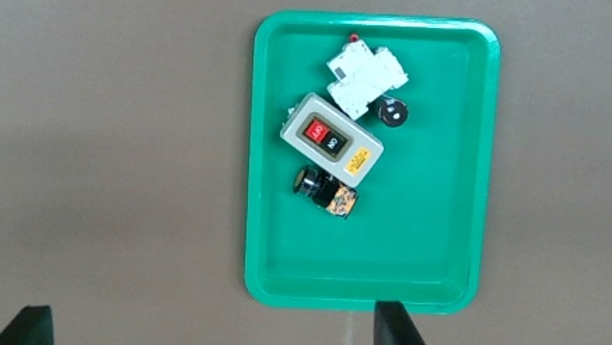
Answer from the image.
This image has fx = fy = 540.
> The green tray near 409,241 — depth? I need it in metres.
0.631 metres
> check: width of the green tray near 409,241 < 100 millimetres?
no
